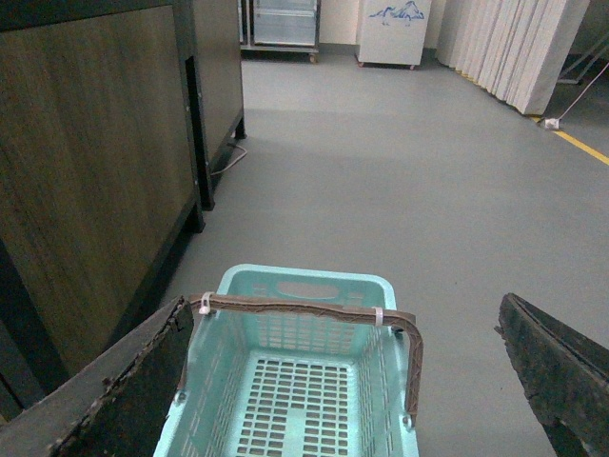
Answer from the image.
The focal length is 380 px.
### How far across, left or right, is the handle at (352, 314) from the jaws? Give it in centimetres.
4.4 right

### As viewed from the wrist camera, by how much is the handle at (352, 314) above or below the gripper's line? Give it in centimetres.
22.3 down

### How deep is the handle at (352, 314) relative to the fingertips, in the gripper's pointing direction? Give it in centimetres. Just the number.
24.3

